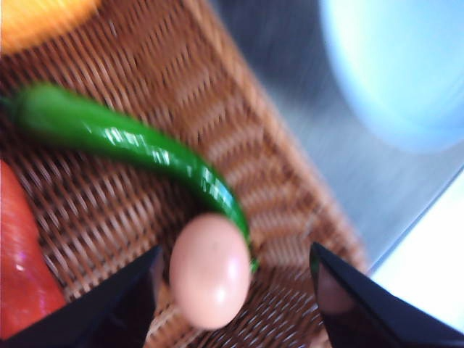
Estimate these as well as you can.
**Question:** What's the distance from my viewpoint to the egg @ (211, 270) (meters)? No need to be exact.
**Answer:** roughly 0.17 m

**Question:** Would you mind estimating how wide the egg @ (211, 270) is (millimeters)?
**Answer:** roughly 44 mm

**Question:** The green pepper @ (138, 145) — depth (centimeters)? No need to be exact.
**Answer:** roughly 17 cm

